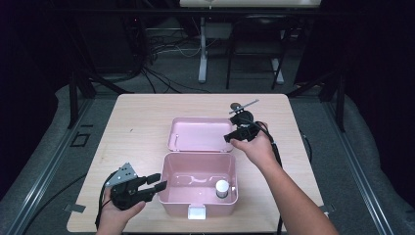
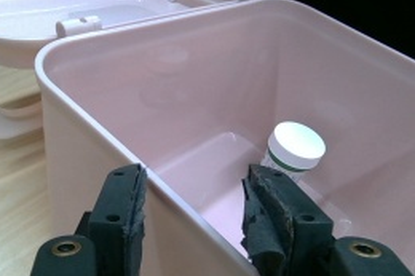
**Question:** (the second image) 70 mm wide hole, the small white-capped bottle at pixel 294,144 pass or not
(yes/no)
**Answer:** Yes

